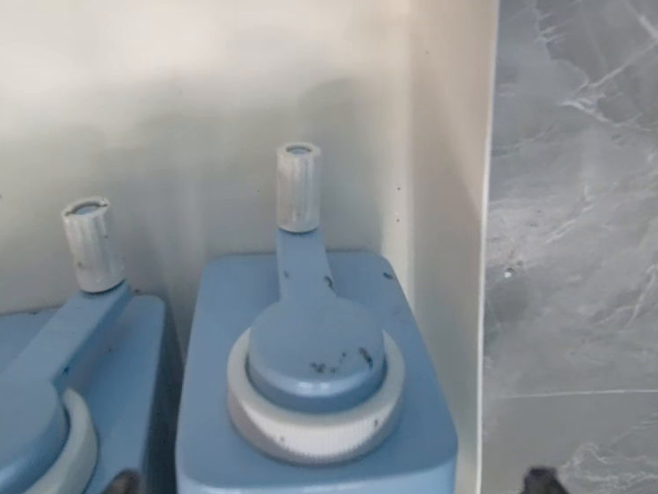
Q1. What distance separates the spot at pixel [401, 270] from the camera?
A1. 185 mm from the camera.

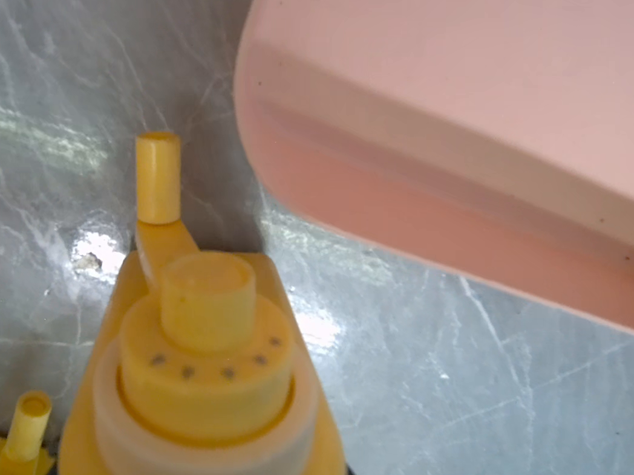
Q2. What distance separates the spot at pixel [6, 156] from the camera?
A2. 95 mm from the camera.

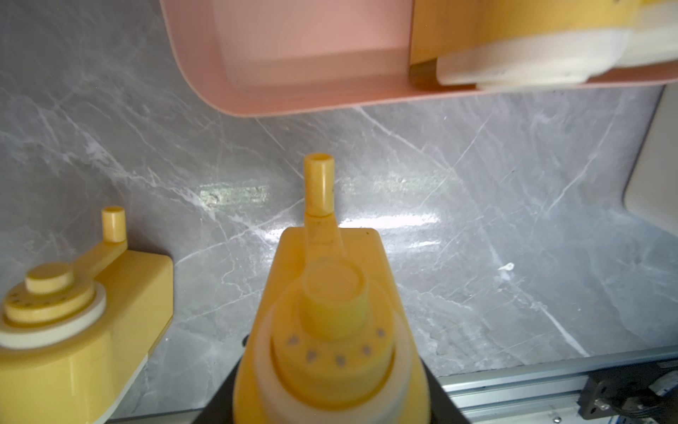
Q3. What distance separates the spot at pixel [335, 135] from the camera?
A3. 157 mm from the camera.

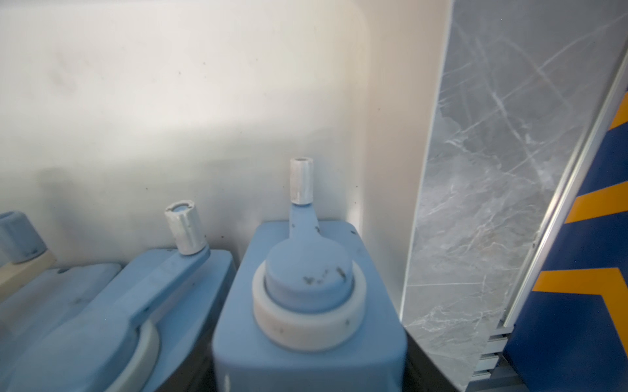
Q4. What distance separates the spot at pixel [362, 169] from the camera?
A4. 119 mm from the camera.

